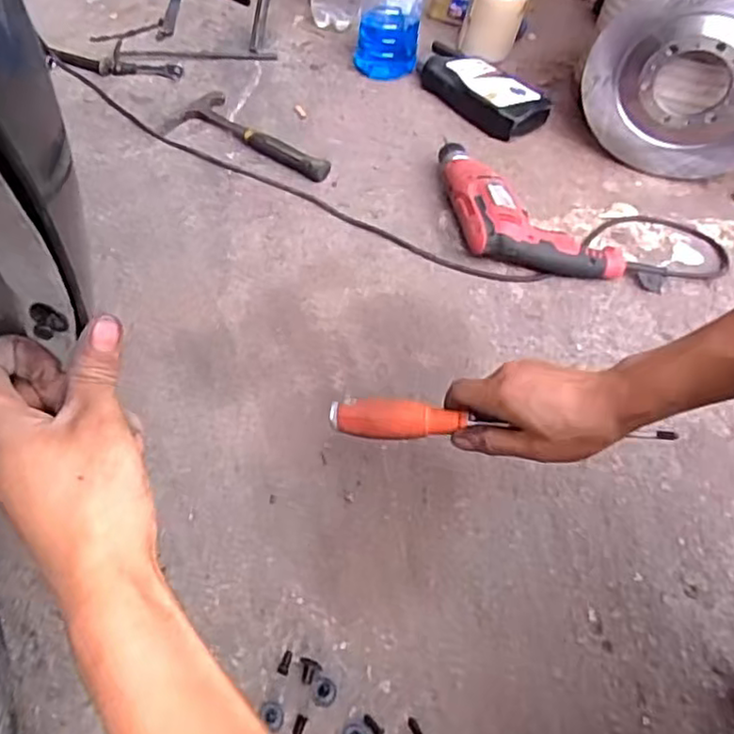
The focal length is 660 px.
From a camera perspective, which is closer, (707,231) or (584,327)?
(584,327)

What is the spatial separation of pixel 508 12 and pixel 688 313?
677 mm

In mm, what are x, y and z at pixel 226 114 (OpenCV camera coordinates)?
(-242, -433, 1054)

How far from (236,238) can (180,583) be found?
0.452 meters

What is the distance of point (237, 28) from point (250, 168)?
471 mm

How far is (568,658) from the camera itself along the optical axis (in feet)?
1.985

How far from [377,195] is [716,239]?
46.2 cm

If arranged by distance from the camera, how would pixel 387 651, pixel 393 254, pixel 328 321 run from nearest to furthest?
pixel 387 651 < pixel 328 321 < pixel 393 254

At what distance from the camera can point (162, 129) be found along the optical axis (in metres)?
0.997

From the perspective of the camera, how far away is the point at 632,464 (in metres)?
0.717

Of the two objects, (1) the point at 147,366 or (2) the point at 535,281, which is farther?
(2) the point at 535,281

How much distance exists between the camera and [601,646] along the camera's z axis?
24.17 inches

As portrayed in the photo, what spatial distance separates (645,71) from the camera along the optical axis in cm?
98.5

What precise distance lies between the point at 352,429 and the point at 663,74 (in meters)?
0.799

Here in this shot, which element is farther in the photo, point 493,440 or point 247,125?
point 247,125

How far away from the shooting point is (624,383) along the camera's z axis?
0.521 m

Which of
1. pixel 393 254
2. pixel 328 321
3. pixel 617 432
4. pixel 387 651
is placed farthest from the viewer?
pixel 393 254

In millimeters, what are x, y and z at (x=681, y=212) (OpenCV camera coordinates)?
(446, -236, 1026)

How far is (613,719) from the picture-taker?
0.583 meters

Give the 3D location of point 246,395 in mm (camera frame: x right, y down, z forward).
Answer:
(-133, 27, 708)

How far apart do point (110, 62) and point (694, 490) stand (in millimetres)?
1071

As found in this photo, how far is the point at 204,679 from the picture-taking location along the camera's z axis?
0.253m

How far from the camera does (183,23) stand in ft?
3.928
